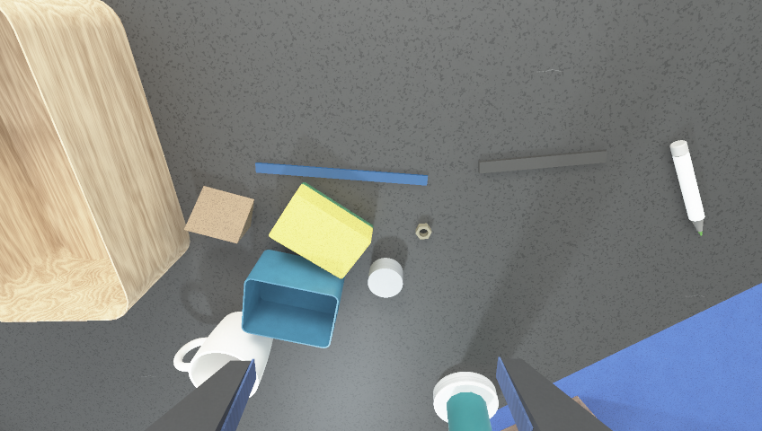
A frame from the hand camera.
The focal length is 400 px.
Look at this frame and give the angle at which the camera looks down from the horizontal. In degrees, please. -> 64
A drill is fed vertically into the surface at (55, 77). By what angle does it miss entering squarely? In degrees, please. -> 90
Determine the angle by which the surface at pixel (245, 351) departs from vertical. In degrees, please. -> 1
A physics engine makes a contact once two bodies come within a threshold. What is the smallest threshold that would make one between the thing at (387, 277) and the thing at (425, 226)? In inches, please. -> 2
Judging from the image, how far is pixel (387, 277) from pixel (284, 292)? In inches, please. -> 6
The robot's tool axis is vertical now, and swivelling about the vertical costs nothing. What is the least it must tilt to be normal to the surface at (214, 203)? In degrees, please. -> 48
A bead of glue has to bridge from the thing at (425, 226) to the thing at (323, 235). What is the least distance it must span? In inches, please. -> 2
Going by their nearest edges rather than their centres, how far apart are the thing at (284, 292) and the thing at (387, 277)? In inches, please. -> 1
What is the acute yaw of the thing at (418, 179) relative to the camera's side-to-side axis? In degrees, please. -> 3
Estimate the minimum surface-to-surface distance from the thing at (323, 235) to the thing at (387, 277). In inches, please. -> 1
